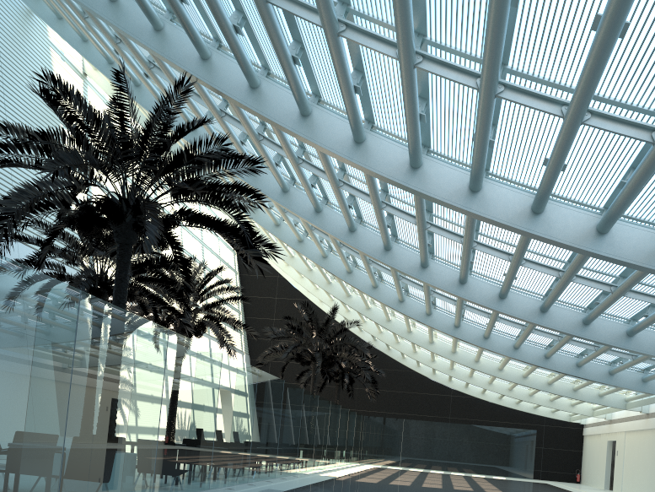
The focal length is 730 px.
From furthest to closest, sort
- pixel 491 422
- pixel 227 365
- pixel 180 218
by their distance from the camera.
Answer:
pixel 491 422 > pixel 227 365 > pixel 180 218

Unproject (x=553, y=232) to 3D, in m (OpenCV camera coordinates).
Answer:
(3.25, -0.18, 10.87)

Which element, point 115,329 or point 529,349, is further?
point 529,349

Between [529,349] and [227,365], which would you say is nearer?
[227,365]

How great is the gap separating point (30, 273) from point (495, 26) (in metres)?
5.09

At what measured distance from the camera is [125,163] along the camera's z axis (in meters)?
12.9

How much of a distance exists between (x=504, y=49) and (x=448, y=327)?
50.6 feet

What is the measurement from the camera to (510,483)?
100 feet

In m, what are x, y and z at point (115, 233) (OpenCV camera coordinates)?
(-3.49, -0.19, 12.41)

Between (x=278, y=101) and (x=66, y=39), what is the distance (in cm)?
1055

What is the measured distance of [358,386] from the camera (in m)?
41.3

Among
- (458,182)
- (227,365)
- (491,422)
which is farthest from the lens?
(491,422)

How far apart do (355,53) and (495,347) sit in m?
14.4

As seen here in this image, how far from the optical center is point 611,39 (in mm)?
6607

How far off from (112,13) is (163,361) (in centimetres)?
581

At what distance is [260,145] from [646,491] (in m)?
19.9

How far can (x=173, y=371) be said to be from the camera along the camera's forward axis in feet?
37.9

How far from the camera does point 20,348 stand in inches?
293

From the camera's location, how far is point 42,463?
25.5 ft

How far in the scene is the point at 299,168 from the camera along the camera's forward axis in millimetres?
15393

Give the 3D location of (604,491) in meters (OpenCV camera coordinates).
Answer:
(11.98, 10.42, 30.31)

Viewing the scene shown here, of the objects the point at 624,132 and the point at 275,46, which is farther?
the point at 275,46

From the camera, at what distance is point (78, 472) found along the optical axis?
8535 mm
